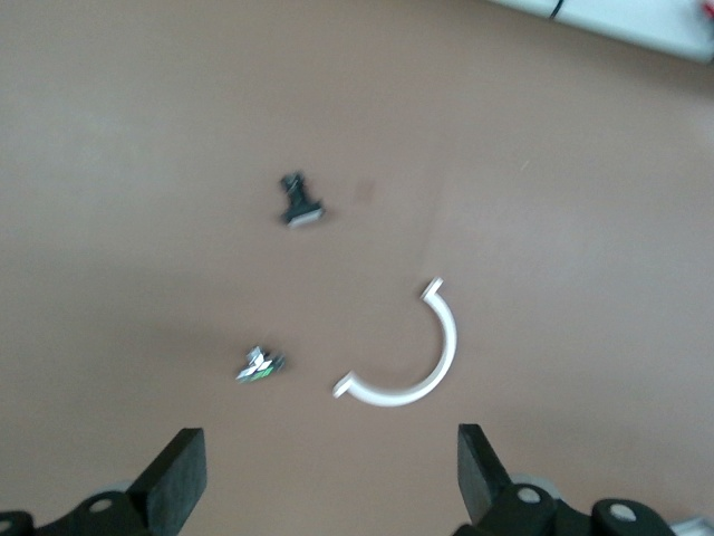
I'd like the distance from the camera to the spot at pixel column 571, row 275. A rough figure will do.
About 0.58 m.

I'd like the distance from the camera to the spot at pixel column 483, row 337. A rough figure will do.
About 0.58 m.

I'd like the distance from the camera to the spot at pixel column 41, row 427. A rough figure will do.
About 0.56 m.

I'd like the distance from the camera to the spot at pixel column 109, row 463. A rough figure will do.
About 0.57 m.

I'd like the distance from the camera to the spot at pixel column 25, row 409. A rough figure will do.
About 0.56 m.

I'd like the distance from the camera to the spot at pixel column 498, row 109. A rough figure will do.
About 0.57 m.

